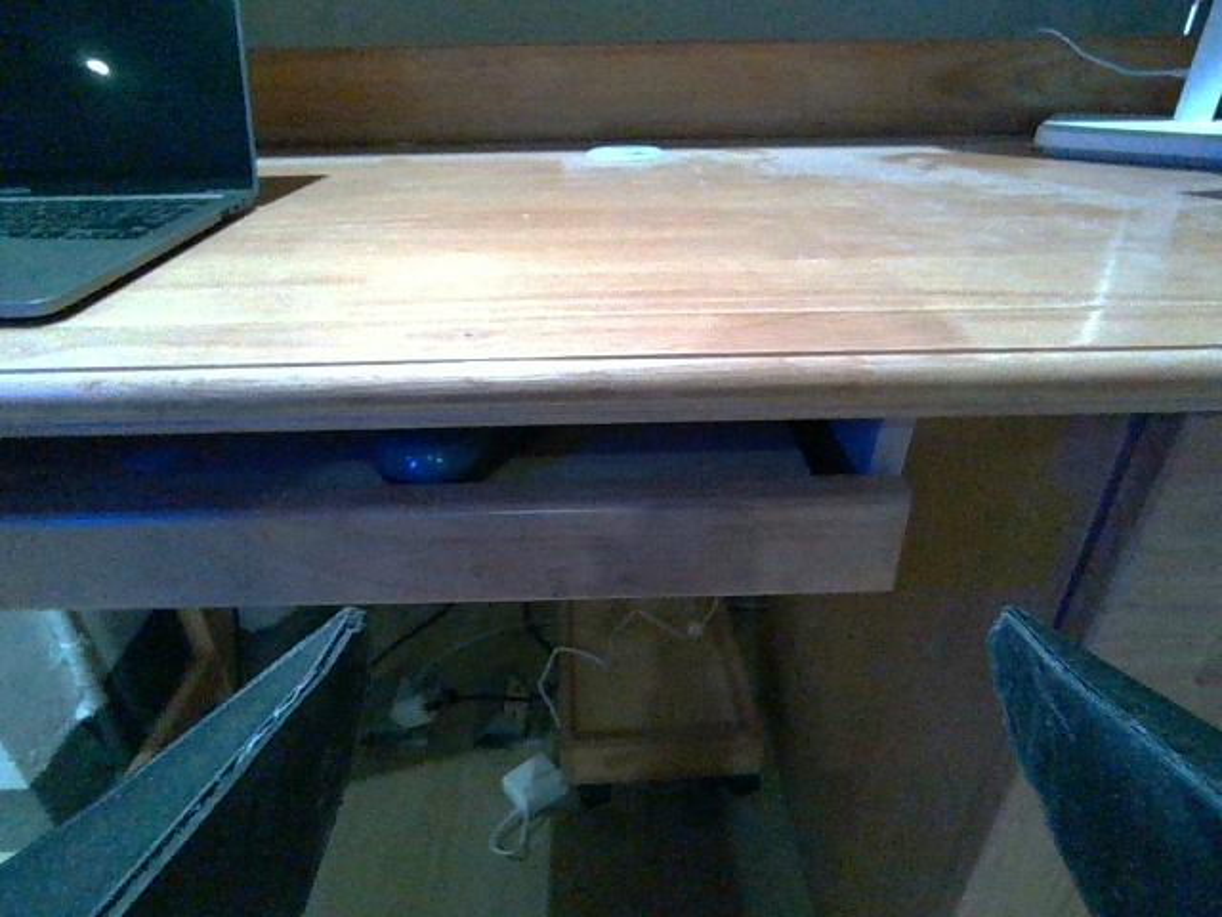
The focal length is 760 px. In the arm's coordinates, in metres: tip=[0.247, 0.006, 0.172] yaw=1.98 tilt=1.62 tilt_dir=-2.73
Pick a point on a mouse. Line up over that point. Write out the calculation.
Mouse: at (436, 457)
Going straight down, the gripper lands at: (670, 812)
Gap right in the image ~ -0.080 m
Gap up in the image ~ 0.190 m
Image right, in the arm's axes = (cos(yaw), sin(yaw)) = (cos(1.98), sin(1.98)) = (-0.398, 0.917)
Image up, in the arm's axes = (-sin(yaw), cos(yaw)) = (-0.917, -0.398)
Move = gap right * image right + gap up * image up = -0.080 * (-0.398, 0.917) + 0.190 * (-0.917, -0.398) = (-0.142, -0.149) m
Goal = tip + move = (0.247, 0.006) + (-0.142, -0.149) = (0.105, -0.143) m
Length of the move = sqrt((-0.142)**2 + (-0.149)**2) = 0.206 m
Lined up before the move (within 0.02 m)? 0.206 >= 0.02, so no
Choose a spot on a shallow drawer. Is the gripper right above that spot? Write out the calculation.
Shallow drawer: at (461, 545)
Going straight down, the gripper lands at: (670, 812)
Gap right in the image ~ -0.072 m
Gap up in the image ~ 0.180 m
Image right, in the arm's axes = (cos(yaw), sin(yaw)) = (cos(1.98), sin(1.98)) = (-0.398, 0.917)
Image up, in the arm's axes = (-sin(yaw), cos(yaw)) = (-0.917, -0.398)
Move = gap right * image right + gap up * image up = -0.072 * (-0.398, 0.917) + 0.180 * (-0.917, -0.398) = (-0.136, -0.138) m
Goal = tip + move = (0.247, 0.006) + (-0.136, -0.138) = (0.111, -0.132) m
Length of the move = sqrt((-0.136)**2 + (-0.138)**2) = 0.194 m
Lined up (within 0.02 m)? 0.194 >= 0.02, so no
